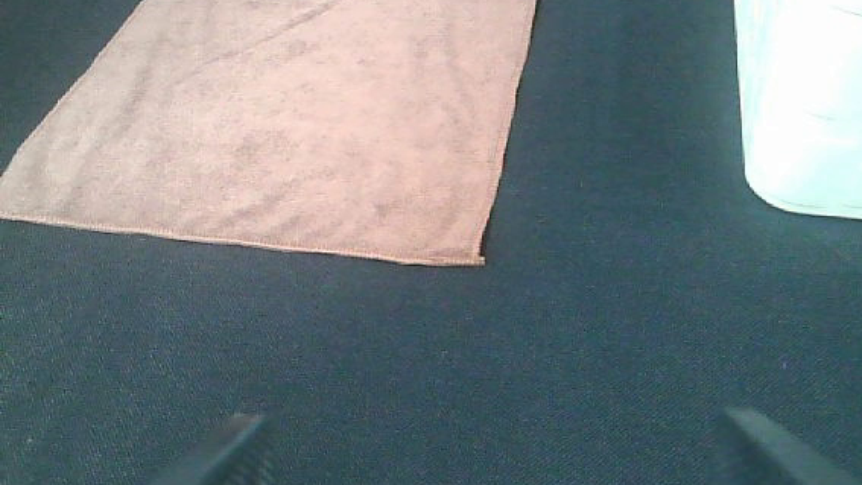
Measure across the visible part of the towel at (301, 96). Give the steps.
Physical span ≈ 31.8 cm
Endpoints: (84, 74), (511, 118)
Span in pixels = √((511 − 84)² + (118 − 74)²) = 429 px
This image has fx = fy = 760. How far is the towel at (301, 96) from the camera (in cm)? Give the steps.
Distance = focal length × physical span / span in pixels = 760 × 31.8 / 429 = 56.3 cm
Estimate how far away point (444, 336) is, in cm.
41.5
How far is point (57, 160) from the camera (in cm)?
51.0
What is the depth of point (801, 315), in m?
0.416
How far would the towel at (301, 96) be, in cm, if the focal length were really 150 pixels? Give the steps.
Distance = focal length × physical span / span in pixels = 150 × 31.8 / 429 = 11.1 cm
